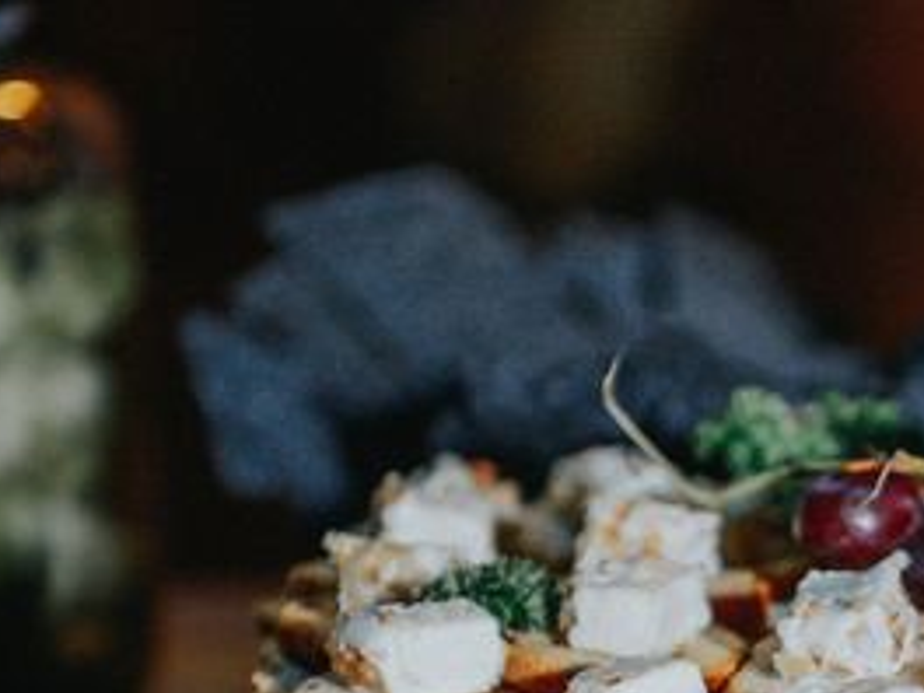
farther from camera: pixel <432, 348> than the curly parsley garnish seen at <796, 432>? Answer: Yes.
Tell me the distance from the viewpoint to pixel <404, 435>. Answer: 135.2 cm.
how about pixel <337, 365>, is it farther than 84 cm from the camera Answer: Yes.
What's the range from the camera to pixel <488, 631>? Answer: 95.2 cm.
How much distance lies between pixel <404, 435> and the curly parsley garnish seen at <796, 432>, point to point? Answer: 32.6 cm.
